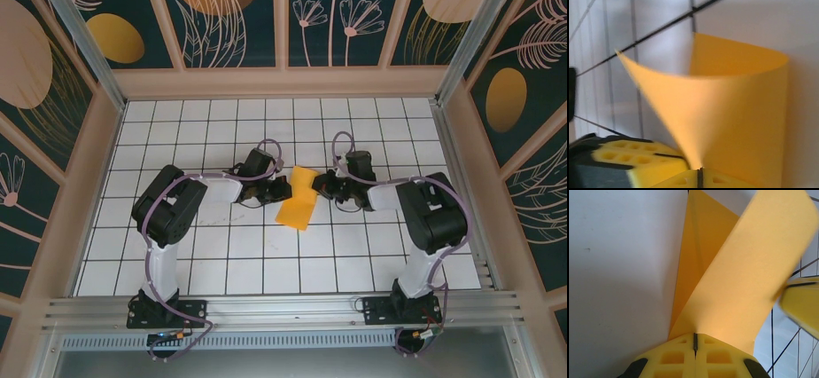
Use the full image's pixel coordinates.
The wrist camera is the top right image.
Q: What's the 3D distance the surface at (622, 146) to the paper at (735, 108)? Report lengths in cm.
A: About 10.8 cm, straight-line.
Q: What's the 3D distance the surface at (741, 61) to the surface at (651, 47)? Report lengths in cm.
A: About 10.5 cm, straight-line.
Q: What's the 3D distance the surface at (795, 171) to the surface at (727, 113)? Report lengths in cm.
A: About 3.7 cm, straight-line.
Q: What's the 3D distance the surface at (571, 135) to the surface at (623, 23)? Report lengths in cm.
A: About 51.5 cm, straight-line.
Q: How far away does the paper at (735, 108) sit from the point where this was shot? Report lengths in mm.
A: It's roughly 96 mm from the lens.
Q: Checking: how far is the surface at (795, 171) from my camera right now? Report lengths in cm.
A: Estimated at 9.1 cm.
